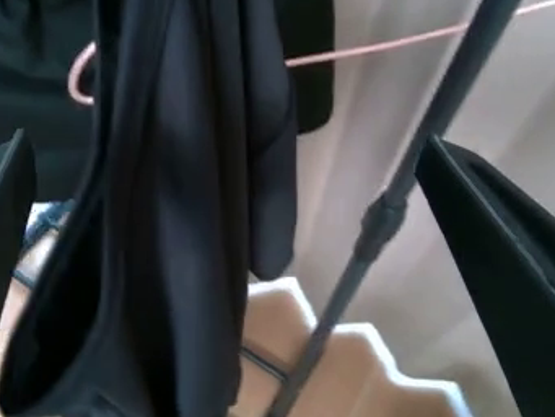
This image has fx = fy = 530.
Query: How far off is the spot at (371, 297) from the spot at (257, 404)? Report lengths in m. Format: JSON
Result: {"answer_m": 0.36}
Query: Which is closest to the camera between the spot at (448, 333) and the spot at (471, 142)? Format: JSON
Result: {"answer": "spot at (471, 142)"}
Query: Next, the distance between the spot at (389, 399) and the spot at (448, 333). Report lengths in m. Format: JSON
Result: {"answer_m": 0.30}
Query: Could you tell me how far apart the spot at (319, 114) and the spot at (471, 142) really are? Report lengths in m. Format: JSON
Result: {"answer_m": 0.21}
